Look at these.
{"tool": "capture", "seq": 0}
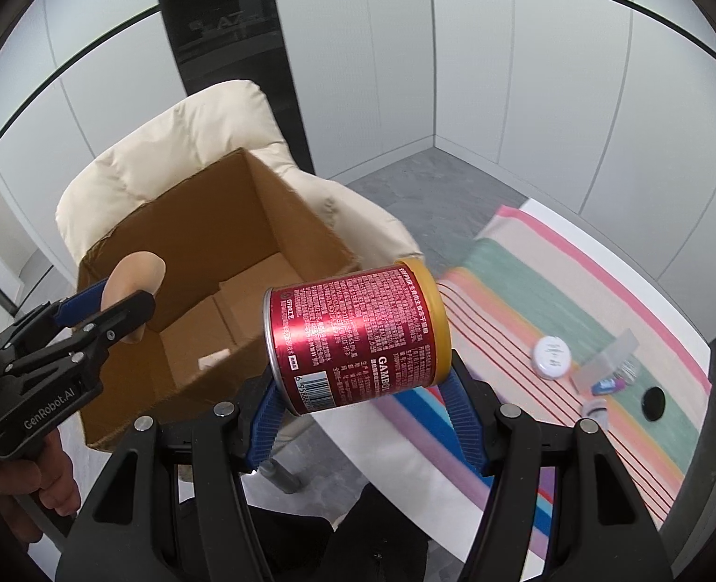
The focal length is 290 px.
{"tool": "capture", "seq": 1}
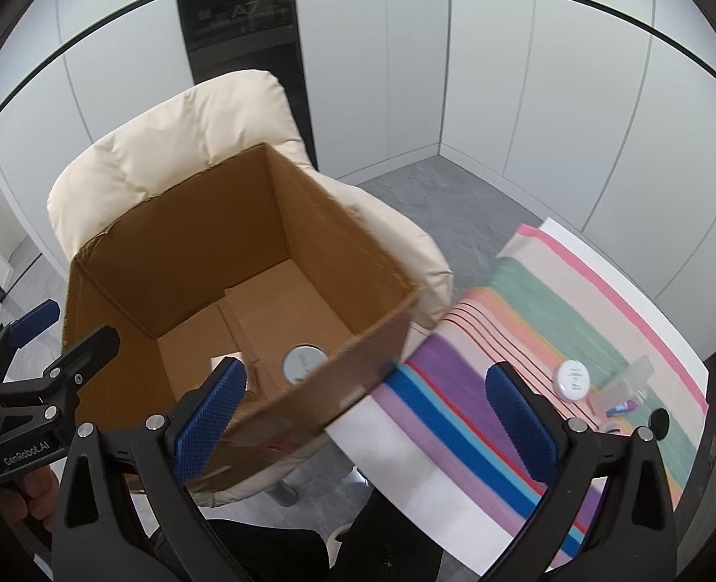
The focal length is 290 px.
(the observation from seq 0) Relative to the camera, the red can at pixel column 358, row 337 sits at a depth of 0.092 m.
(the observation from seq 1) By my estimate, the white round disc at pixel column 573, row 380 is 0.275 m from the camera.
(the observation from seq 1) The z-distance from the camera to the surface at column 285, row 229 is 0.426 m.
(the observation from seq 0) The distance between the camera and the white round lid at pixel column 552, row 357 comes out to 0.289 m.
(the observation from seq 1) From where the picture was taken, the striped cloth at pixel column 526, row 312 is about 0.356 m away.
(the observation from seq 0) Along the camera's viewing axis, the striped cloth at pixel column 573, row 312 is 0.334 m out.
